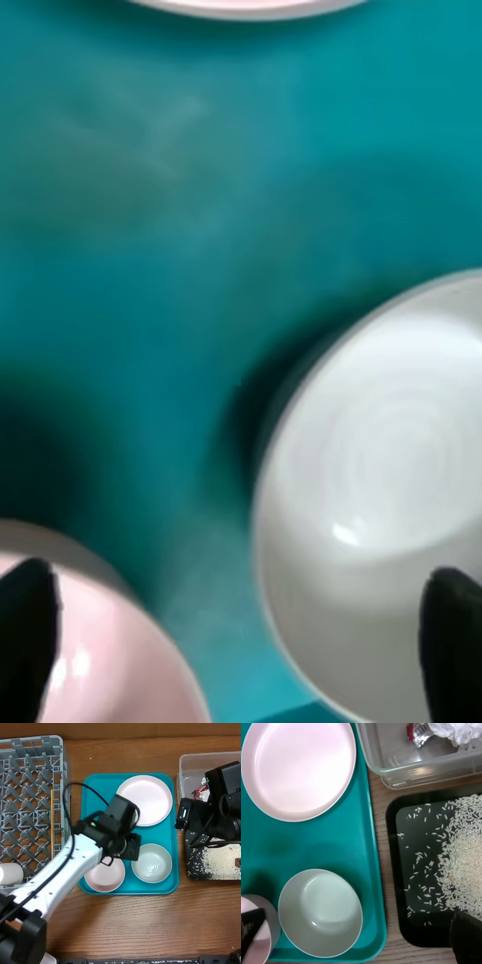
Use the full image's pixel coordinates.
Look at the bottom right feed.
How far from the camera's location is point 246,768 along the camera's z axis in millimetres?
340

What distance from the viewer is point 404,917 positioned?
1.017 ft

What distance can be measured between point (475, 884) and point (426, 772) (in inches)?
6.13

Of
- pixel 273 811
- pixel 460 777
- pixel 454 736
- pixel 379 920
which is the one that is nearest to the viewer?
pixel 454 736

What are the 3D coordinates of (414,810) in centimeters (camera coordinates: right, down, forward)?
(7.2, -4.5, 30.2)

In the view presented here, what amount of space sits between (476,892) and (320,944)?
0.725ft

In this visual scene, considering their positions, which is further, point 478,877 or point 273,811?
point 273,811

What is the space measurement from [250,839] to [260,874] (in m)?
0.061

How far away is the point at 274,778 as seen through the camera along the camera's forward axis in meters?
0.341

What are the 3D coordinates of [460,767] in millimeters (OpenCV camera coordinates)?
(110, -85, 251)

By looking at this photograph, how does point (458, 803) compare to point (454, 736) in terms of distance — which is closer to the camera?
point (454, 736)

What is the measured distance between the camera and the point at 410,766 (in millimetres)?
208

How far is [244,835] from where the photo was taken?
357mm

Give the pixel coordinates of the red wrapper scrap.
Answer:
(418, 731)

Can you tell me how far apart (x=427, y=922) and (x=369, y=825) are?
155mm

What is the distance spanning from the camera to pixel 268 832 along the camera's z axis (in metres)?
0.348

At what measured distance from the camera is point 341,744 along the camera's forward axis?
0.317 meters

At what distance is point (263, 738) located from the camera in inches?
13.33

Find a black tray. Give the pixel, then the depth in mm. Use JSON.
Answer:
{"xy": [405, 923], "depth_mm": 310}

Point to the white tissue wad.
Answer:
(465,731)
